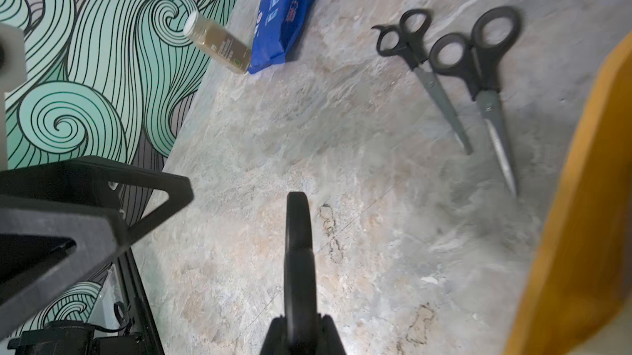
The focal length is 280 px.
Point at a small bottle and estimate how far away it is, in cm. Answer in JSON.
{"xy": [216, 42], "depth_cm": 42.4}
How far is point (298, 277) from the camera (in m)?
0.083
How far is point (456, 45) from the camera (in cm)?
22.4
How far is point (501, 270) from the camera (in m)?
0.169
